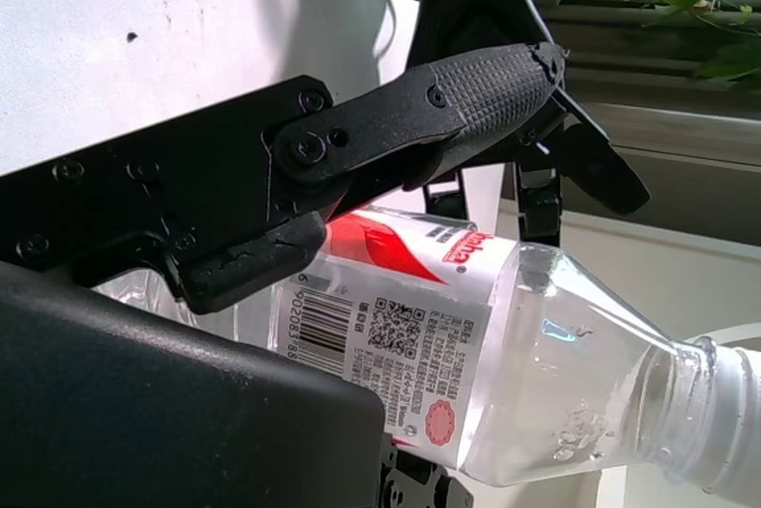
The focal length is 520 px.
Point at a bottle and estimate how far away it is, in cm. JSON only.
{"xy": [513, 372], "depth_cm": 9.7}
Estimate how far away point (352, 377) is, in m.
0.109
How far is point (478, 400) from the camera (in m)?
0.099
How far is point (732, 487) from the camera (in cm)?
9.9
